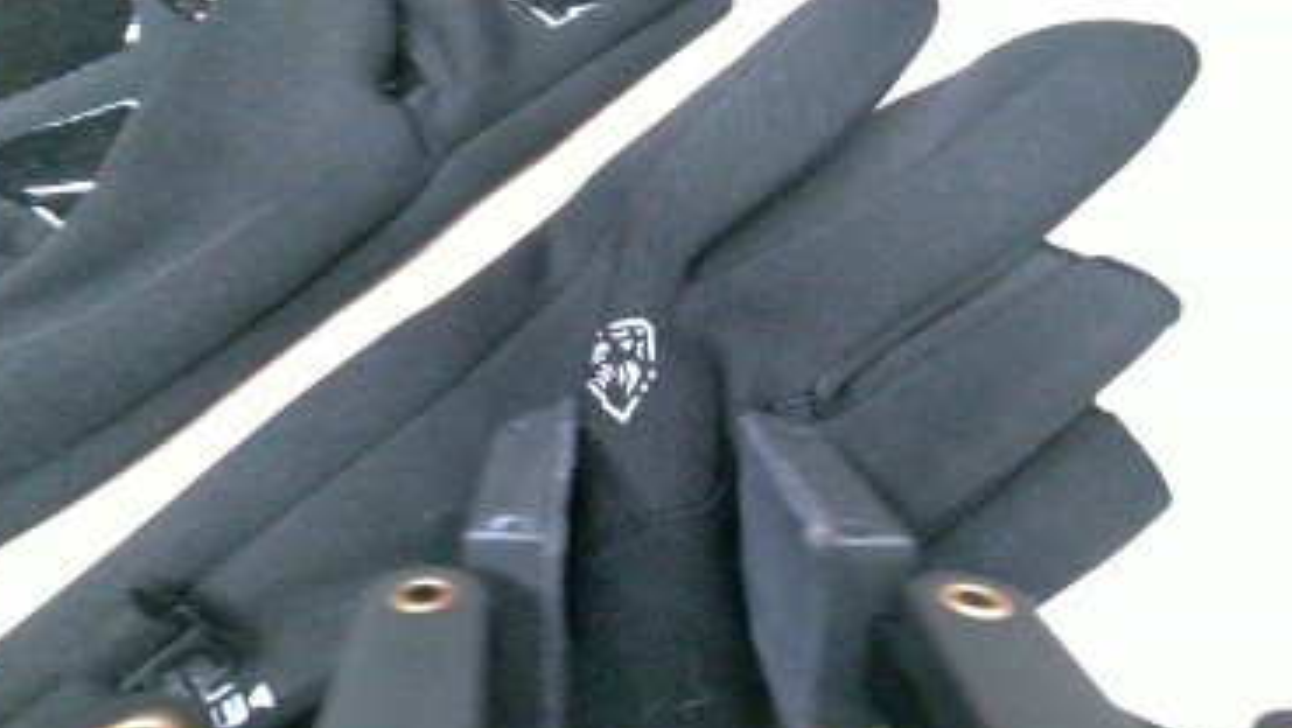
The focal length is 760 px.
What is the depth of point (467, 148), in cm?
11.2
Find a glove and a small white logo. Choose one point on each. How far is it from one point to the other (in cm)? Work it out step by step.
Glove: pixel (250, 152), depth ≈ 10.5 cm
Small white logo: pixel (621, 358), depth ≈ 9.9 cm
Difference in the image plane ≈ 5.9 cm
Depth difference = 10.5 - 9.9 = 0.6 cm
Total distance = sqrt(difference in the image plane^2 + depth difference^2) = sqrt(5.9^2 + 0.6^2) = 5.9 cm
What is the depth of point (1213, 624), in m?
0.108
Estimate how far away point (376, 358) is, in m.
0.100
